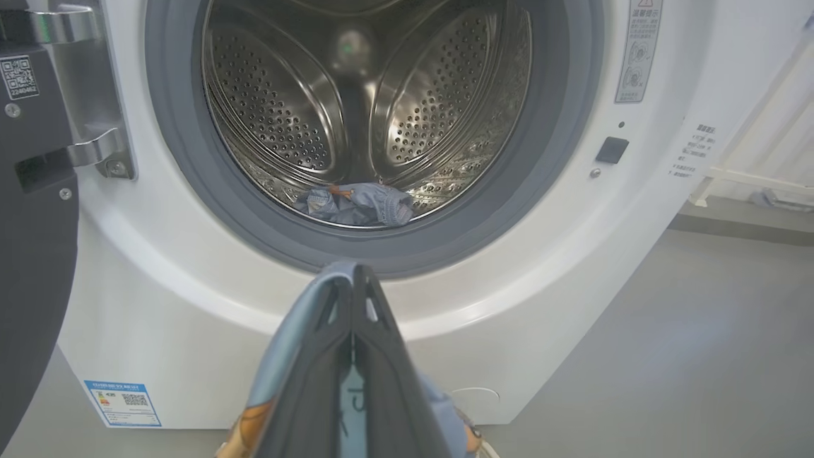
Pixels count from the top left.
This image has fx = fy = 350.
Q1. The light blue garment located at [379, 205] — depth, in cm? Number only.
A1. 39.7

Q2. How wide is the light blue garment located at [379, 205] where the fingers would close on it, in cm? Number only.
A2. 4.8

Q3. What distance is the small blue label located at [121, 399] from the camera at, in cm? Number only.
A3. 38.3

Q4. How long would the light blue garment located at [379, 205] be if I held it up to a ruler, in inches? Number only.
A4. 5.7

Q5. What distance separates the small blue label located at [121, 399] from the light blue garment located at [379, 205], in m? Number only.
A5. 0.364

